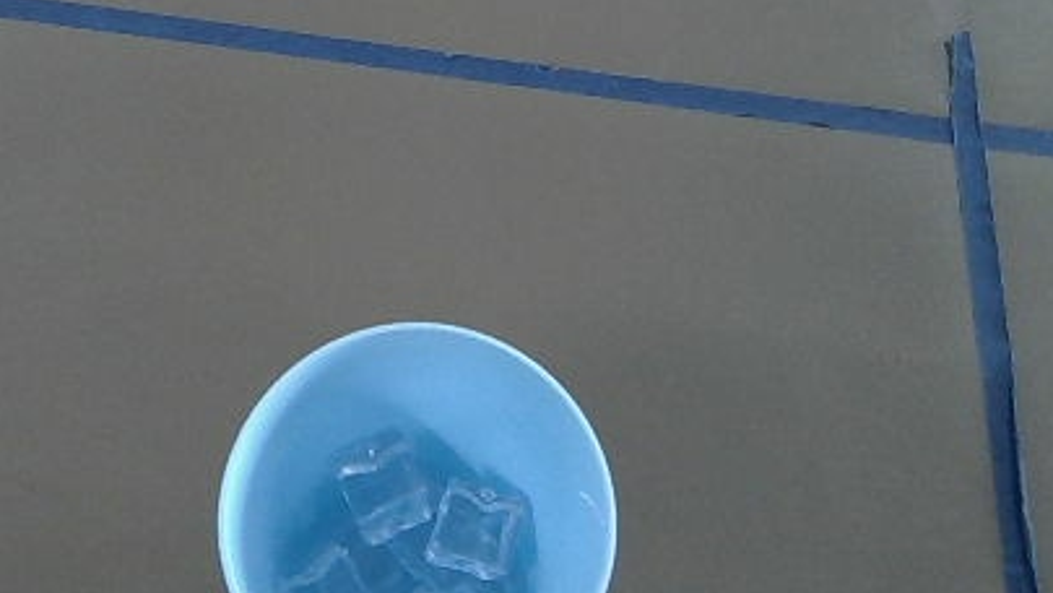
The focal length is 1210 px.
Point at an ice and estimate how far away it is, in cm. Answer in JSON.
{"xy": [479, 521], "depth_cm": 28.1}
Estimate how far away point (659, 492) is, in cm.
32.3
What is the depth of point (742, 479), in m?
0.326
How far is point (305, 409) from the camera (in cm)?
25.8
